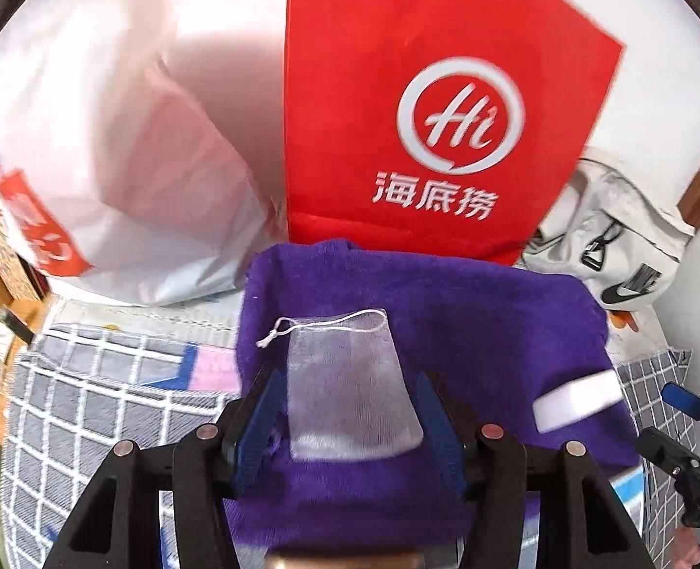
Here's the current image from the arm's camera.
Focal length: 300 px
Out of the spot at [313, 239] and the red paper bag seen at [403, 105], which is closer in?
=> The red paper bag seen at [403, 105].
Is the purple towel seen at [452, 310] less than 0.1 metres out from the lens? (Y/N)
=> N.
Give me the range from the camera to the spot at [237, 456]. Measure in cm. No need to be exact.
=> About 7 centimetres.
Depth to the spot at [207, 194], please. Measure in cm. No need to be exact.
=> About 17 centimetres.
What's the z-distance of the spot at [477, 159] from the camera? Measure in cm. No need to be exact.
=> About 18 centimetres.
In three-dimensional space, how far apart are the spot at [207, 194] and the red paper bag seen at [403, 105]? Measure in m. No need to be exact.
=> About 0.14 metres.
